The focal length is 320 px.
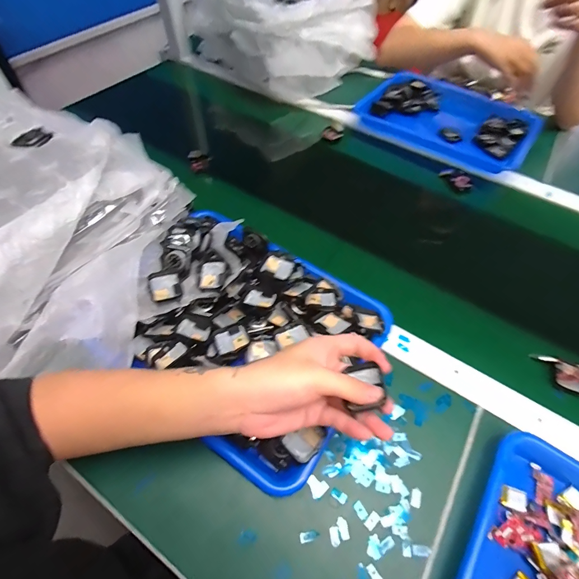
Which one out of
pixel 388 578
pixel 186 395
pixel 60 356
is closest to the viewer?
pixel 186 395

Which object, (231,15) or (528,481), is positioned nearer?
(528,481)

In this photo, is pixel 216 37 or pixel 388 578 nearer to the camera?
pixel 388 578

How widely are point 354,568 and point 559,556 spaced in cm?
18.1

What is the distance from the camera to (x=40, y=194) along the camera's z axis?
0.37 meters

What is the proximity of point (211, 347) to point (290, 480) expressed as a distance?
0.17 m

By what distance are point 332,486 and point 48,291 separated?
1.257 ft

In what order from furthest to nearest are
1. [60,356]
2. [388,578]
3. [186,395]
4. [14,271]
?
[60,356] > [14,271] > [388,578] > [186,395]

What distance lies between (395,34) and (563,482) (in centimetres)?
87.0

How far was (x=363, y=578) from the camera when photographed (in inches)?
11.54

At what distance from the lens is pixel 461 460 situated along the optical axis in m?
0.35

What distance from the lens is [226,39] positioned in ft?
2.30

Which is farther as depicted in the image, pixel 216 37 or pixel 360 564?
pixel 216 37

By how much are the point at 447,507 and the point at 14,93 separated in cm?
78.3

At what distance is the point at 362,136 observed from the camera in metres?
0.66

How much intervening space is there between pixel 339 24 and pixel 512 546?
93.9 centimetres

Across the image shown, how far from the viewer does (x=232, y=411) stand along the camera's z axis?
0.843ft

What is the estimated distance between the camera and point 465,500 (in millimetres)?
329

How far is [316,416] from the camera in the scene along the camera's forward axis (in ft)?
0.93

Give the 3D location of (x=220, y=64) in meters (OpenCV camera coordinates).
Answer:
(-0.179, -0.586, 0.846)

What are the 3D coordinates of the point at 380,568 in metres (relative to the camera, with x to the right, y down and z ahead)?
(0.083, 0.255, 0.297)

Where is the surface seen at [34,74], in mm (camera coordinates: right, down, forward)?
(-997, -840, 1269)

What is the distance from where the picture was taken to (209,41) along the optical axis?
30.39 inches
